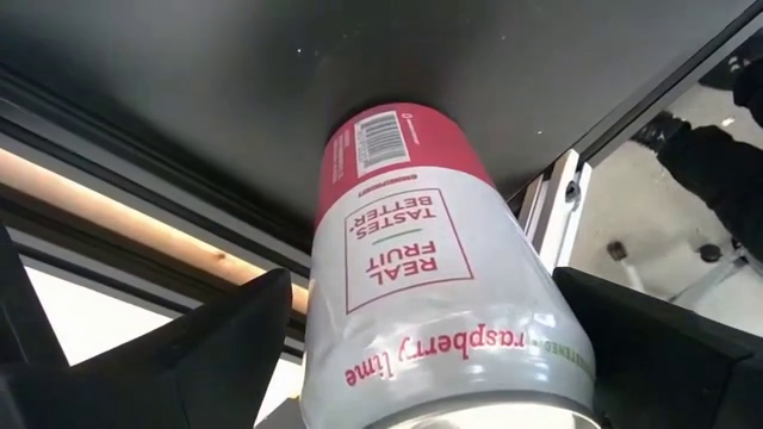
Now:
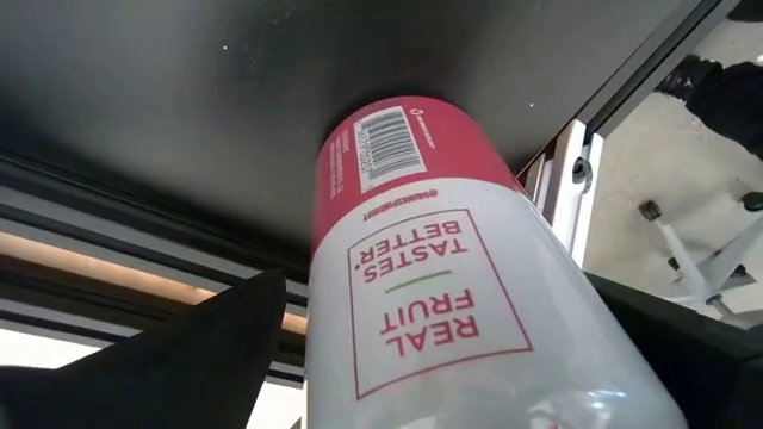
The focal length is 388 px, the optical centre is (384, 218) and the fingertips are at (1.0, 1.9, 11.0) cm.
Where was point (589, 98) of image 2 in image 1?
[584, 133]
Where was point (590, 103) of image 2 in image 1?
[586, 136]
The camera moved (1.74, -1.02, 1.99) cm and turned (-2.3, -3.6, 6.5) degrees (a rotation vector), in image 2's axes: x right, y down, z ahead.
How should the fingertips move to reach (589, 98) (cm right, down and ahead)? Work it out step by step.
Match in image 1: (584, 133)
Lens distortion: small
Corrected for the turn = (584, 133) rotated by (2.3, 3.6, -6.5) degrees = (606, 89)
Parallax in x = 606 - 589 = 17 px
Pixels from centre = 606 - 384 = 222 px
Depth = (focal length · move right - pixels from centre · move ahead) / parallax = (388 · 1.74 - 222 · 1.99) / 17 = (675.12 - 441.78) / 17 = 233.34 / 17 = 13.7 cm
Right of the camera = (x - centre x) · depth / focal length = (589 - 384) · 13.7 / 388 = 7.2 cm
Down from the camera = (y - centre y) · depth / focal length = (98 - 218) · 13.7 / 388 = -4.2 cm
Offset = (right, down, depth) - fingertips = (7.2, -4.2, 13.7) - (1.0, 1.9, 11.0) = (6.2, -6.1, 2.7) cm
Would the fingertips close on that exact spot? no
